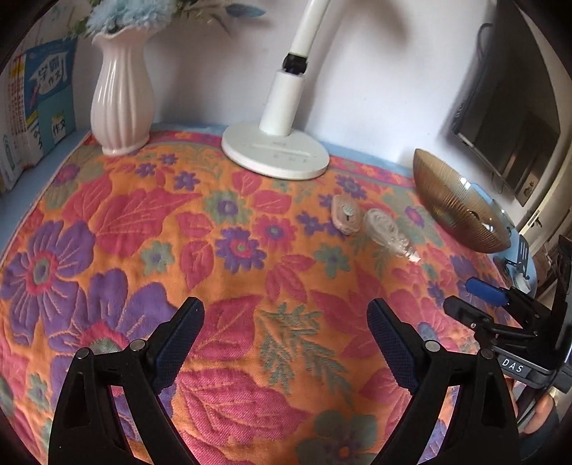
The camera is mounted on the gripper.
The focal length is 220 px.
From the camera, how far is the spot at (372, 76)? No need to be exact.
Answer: 32 centimetres.
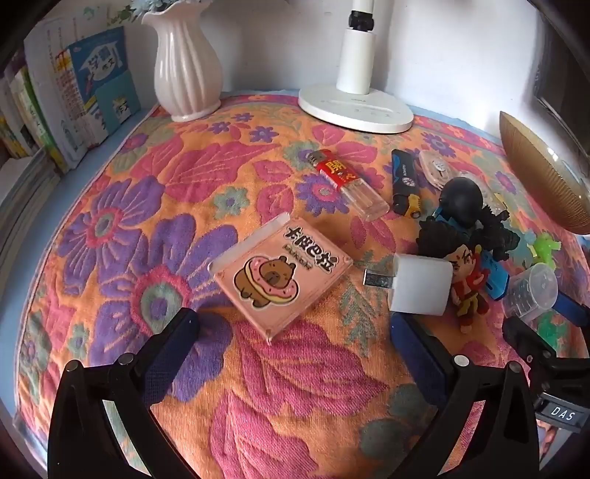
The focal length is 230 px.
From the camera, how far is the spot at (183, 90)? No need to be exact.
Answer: 19 centimetres.
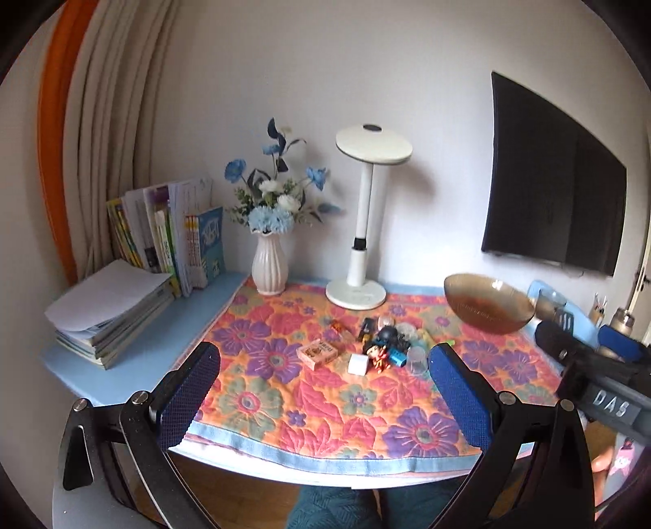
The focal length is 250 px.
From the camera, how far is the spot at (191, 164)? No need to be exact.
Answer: 66 centimetres.
